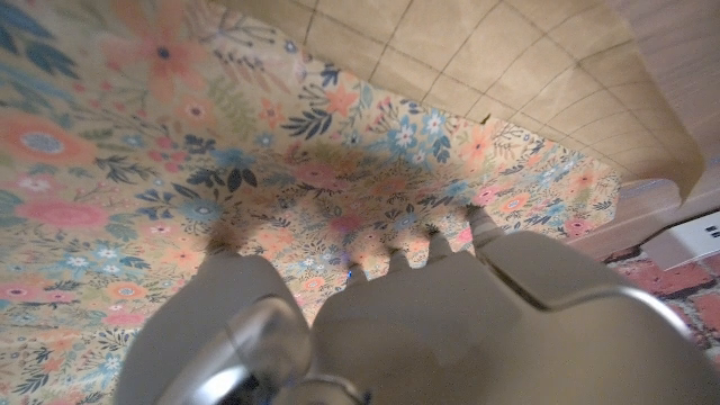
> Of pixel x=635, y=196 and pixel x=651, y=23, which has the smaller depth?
pixel x=651, y=23
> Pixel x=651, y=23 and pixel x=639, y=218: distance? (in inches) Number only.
10.6
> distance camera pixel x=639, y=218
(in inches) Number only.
10.4
